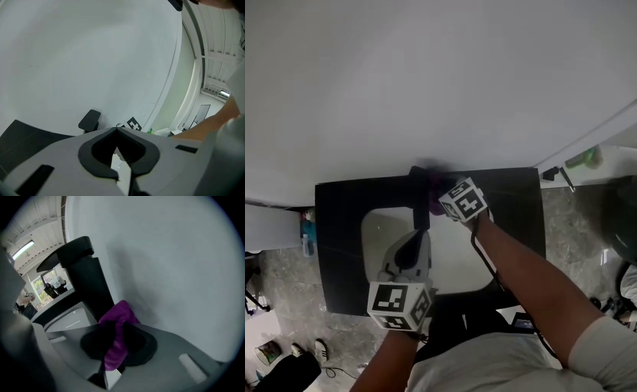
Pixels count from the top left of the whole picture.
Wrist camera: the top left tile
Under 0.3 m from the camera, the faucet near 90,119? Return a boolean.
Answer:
True
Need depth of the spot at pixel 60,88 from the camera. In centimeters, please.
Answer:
Close to 16.8 cm.
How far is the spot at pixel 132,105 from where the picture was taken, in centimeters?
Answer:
Estimated at 34.1 cm.
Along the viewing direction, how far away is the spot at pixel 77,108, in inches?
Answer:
That's 8.7 in.
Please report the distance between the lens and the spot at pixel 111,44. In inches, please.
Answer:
Somewhere near 7.6 in.
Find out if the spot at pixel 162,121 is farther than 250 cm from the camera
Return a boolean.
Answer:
False
